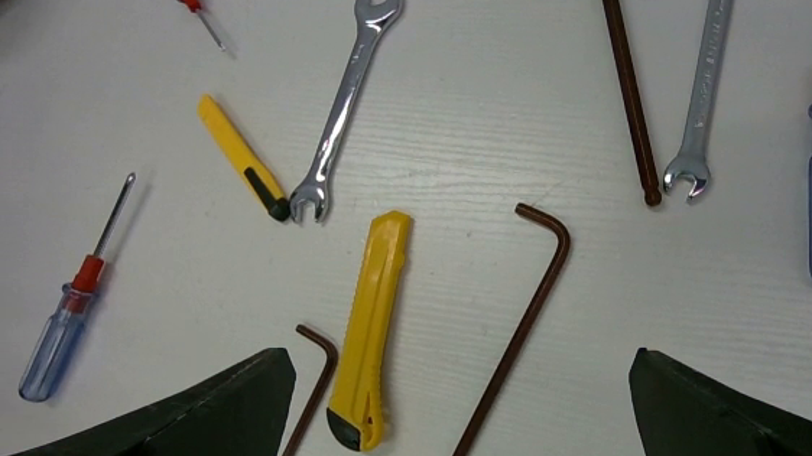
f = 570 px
**Question:** quick one: does the silver wrench at pixel (x=344, y=100) have to move left or right to line up with the gripper?
**Answer:** right

**Question:** Measured against the yellow knife at pixel (x=369, y=329), does the dark bent key at pixel (x=516, y=338) sit left or right in the frame?
**Answer:** right

**Question:** On screen, must the silver wrench at pixel (x=344, y=100) move down or up to reach the dark bent key at pixel (x=516, y=338)?
**Answer:** down

**Question:** Considering only the image's vertical axis, to reach the yellow knife at pixel (x=369, y=329), which way does the silver wrench at pixel (x=344, y=100) need to move?
**Answer:** down

